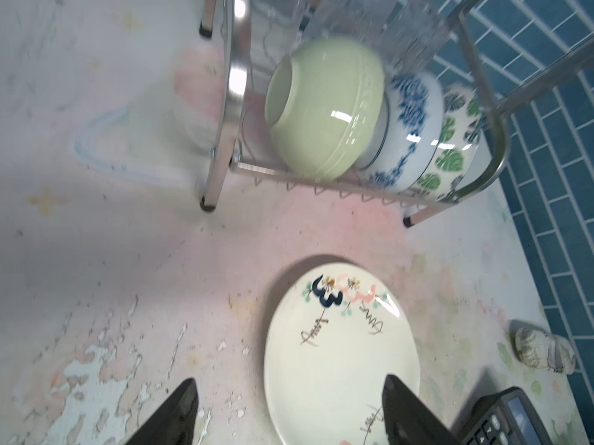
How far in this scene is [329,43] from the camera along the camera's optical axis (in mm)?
205

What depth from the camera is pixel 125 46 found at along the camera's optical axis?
11.17 inches

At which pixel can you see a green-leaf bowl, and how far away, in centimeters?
(451,154), 27.4 centimeters

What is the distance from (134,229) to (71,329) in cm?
8.6

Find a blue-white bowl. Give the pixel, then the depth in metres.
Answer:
(408,127), 0.241 metres

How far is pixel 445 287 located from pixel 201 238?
1.259ft

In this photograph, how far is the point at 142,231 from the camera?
22.6 centimetres

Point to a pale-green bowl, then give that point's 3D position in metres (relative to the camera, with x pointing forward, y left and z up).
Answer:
[323, 112], at (0.198, -0.019, 0.077)

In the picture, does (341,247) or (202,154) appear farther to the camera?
(341,247)

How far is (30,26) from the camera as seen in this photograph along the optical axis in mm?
245

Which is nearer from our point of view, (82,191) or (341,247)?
(82,191)

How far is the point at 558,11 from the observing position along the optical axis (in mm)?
515

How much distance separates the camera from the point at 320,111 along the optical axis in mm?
198

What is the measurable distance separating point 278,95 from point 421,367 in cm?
35.3

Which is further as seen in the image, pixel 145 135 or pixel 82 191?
pixel 145 135

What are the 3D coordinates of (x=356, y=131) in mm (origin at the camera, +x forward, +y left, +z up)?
(205, -46, 66)

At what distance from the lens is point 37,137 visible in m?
0.214

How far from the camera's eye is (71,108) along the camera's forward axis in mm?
236

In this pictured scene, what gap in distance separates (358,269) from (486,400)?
0.886 feet

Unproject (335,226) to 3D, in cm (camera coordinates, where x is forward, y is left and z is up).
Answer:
(33.9, -5.0, -0.7)
